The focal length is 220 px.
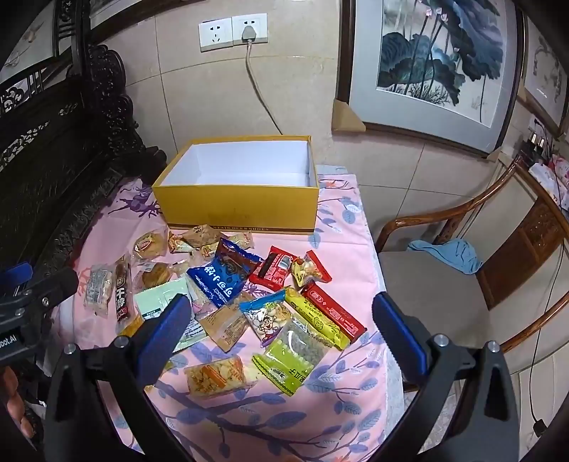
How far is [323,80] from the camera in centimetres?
45.7

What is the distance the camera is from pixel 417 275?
25.63 inches

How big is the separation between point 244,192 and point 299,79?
0.352m

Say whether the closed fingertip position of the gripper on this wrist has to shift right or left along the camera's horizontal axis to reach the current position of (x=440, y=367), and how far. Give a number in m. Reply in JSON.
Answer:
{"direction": "right", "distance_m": 0.053}

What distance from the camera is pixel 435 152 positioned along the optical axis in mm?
579

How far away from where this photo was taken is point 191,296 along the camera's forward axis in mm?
326

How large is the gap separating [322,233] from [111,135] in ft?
2.169

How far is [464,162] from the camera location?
58.3cm

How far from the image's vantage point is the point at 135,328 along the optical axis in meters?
0.269

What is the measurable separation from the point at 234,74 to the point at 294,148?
26.1 centimetres

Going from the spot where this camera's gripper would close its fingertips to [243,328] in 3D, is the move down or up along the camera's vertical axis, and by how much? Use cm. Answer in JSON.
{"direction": "down", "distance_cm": 10.6}

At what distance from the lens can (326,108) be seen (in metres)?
0.517

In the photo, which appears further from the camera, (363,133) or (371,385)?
(363,133)

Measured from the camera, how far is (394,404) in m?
0.217

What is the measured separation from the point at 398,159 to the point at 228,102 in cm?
55.4

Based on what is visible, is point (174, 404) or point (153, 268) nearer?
point (174, 404)

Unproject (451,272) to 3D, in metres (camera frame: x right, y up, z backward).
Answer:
(0.649, -0.153, -0.643)

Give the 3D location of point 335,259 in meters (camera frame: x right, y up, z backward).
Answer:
(0.101, -0.051, -0.404)

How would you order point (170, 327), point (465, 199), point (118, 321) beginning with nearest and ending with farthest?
point (170, 327) < point (118, 321) < point (465, 199)

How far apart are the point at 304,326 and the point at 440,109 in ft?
2.212

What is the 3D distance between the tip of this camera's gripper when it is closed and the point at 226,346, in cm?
21.2

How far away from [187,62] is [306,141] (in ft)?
1.300

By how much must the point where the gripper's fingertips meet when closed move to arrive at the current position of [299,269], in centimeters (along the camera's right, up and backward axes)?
(2.8, -2.5, -23.1)

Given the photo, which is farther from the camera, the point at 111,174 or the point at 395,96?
the point at 111,174

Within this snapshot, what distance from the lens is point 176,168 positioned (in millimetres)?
467

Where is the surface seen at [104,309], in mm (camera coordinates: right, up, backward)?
(-352, -150, -304)

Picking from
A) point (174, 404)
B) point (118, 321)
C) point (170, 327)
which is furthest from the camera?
point (118, 321)
